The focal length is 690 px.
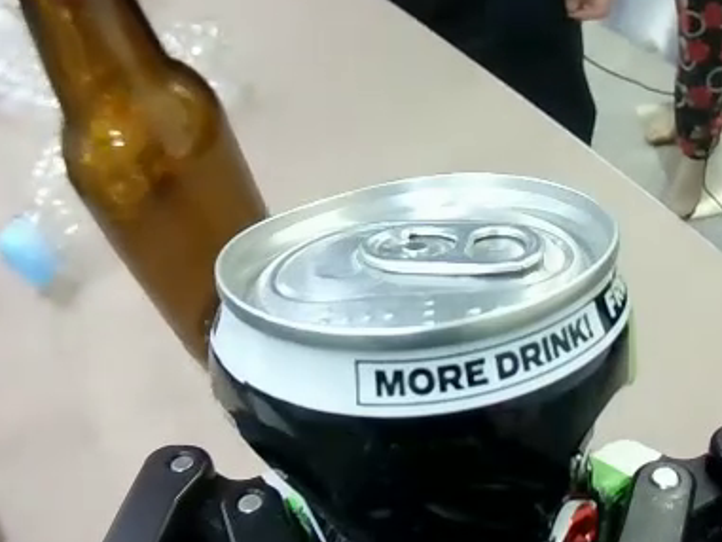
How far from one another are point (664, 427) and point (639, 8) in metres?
2.029

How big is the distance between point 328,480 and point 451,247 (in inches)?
1.61

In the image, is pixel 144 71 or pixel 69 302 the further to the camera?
pixel 69 302

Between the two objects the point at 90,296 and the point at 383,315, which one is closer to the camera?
the point at 383,315

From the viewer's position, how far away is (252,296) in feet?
0.343

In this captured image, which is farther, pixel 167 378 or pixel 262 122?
pixel 262 122

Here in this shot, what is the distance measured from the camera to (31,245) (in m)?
0.293

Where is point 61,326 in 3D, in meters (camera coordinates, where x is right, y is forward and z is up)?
(-0.143, 0.308, -0.028)

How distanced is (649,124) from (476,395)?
169.6 cm

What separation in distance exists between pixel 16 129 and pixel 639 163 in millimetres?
1417

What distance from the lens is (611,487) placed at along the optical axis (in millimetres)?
109

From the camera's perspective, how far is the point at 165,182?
19.4 cm

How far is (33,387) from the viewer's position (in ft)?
0.950

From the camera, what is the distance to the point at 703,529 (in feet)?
0.334

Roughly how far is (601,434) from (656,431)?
2.0 centimetres

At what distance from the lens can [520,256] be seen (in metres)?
0.102

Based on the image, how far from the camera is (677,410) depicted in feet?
0.724

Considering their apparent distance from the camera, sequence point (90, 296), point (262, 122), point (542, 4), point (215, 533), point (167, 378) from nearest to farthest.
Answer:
point (215, 533) → point (167, 378) → point (90, 296) → point (262, 122) → point (542, 4)

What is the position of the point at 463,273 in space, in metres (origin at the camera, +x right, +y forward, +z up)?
(0.015, 0.100, 0.000)

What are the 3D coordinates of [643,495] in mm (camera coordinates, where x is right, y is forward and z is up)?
(43, 97, -36)

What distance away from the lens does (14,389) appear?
0.291 meters

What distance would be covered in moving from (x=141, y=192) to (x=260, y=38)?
0.266 metres

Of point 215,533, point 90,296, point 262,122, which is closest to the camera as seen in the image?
point 215,533
